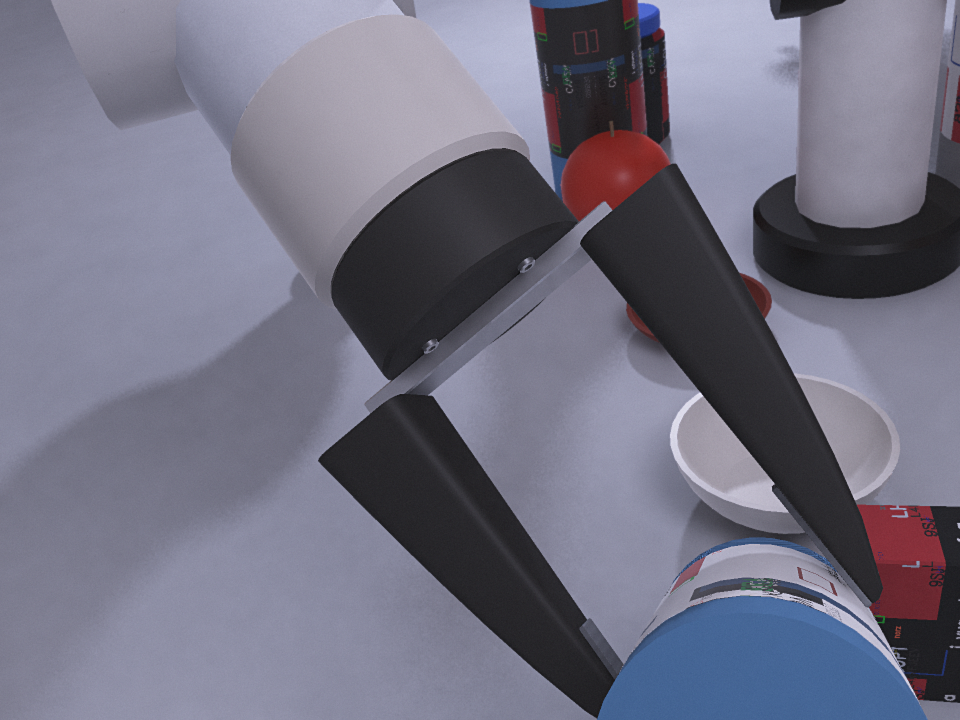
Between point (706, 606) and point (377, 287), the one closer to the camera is point (706, 606).
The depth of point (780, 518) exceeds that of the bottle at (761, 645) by 19.9 cm.
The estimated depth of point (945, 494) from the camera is 38.4 cm.
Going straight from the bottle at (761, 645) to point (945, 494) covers 28.0 cm.
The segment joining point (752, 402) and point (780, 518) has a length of 15.7 cm.
